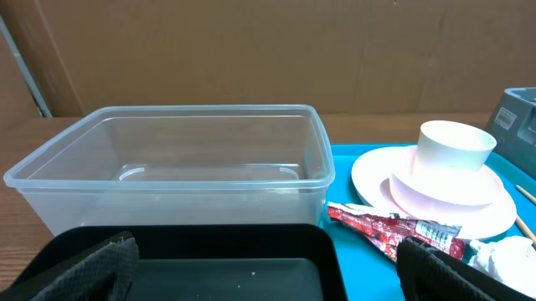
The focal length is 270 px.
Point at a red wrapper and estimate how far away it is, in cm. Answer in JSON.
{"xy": [386, 227], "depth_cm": 28.1}
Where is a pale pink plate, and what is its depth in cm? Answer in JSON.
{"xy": [484, 222], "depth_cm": 28.6}
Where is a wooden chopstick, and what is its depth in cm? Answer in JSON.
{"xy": [522, 191], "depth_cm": 35.9}
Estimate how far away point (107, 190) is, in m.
0.243
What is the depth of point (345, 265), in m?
0.273
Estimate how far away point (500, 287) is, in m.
0.060
